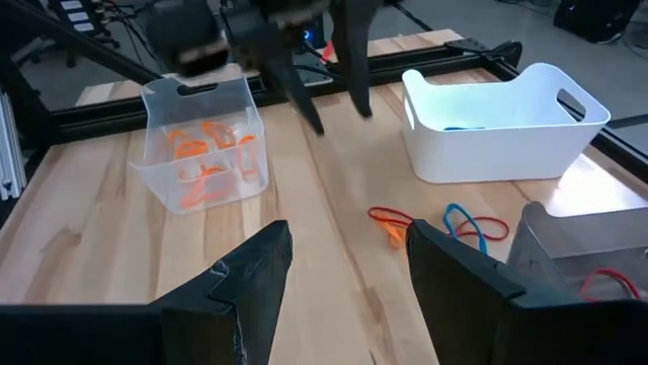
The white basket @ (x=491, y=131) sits 278 millimetres from the gripper's fingertips.
